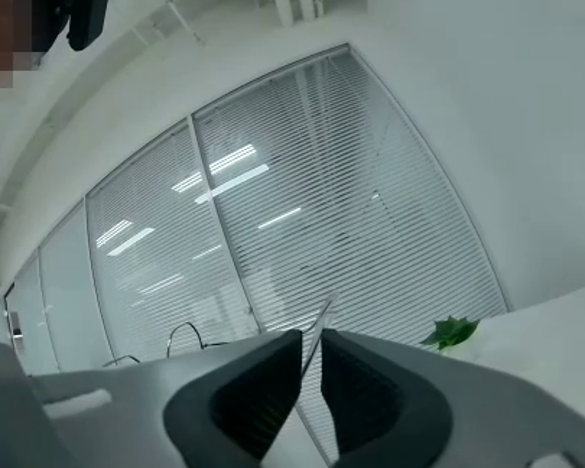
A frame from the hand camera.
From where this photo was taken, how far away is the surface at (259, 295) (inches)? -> approximately 37.7 inches
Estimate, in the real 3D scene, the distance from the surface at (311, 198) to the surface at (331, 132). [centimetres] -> approximately 34.1 centimetres
